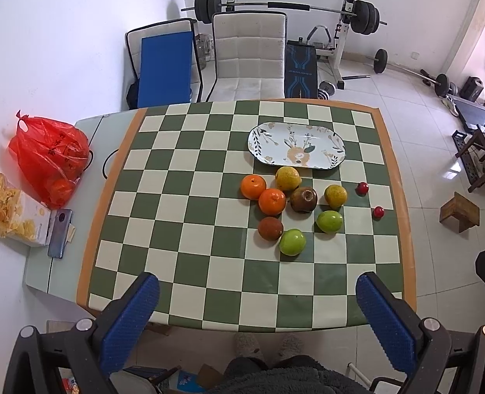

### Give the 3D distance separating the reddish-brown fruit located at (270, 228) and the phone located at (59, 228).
25 inches

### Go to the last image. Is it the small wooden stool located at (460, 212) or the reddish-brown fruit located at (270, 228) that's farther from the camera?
the small wooden stool

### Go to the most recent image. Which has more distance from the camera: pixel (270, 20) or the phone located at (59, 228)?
pixel (270, 20)

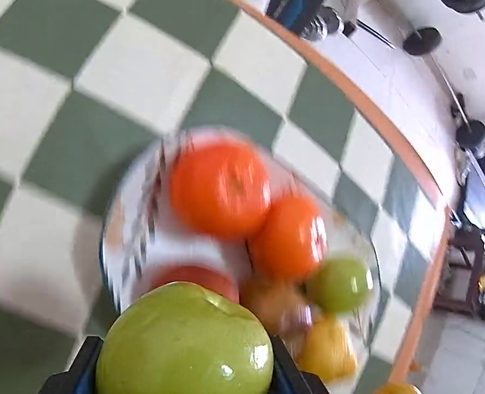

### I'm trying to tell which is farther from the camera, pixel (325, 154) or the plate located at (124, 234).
pixel (325, 154)

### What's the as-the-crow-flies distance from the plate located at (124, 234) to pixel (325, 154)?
8 inches

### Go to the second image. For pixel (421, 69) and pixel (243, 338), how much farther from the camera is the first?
76 inches

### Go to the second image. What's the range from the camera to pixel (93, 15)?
8 inches

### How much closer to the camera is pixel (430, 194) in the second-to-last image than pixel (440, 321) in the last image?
19 inches

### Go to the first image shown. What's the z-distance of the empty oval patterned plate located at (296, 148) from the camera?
26 inches

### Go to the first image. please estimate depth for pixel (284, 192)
24 inches

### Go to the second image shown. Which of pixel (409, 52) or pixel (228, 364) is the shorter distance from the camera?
pixel (228, 364)

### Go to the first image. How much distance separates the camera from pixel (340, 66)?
81 inches

